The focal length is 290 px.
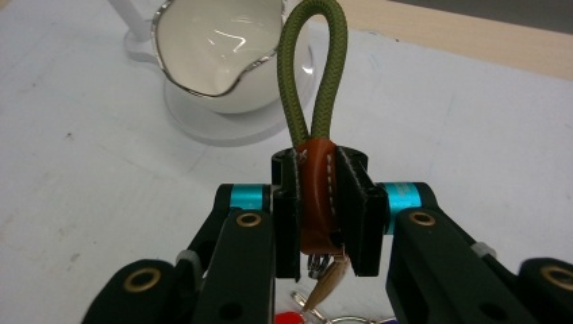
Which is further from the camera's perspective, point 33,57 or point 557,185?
point 33,57

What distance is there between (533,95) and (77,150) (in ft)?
1.518

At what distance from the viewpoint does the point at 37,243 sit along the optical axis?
0.283 metres

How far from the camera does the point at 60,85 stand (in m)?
0.372

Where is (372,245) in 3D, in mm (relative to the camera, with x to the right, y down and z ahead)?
(23, 23, 79)

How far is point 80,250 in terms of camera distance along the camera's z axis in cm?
27.3

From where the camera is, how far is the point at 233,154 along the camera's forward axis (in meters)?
0.289

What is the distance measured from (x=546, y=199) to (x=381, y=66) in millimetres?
182

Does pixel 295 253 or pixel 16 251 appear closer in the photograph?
pixel 295 253

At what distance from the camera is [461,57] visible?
295 mm

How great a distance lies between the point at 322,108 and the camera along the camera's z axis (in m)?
0.112

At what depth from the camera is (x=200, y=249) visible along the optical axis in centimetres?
7.2

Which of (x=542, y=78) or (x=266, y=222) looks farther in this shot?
(x=542, y=78)

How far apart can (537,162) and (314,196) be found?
0.808ft

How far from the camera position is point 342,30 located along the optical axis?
0.110m

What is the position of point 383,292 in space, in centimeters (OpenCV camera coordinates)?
(7.3, 9.9, 22.0)

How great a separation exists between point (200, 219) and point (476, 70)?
0.984 feet

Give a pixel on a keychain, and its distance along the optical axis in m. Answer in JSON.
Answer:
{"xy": [318, 196], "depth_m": 0.096}
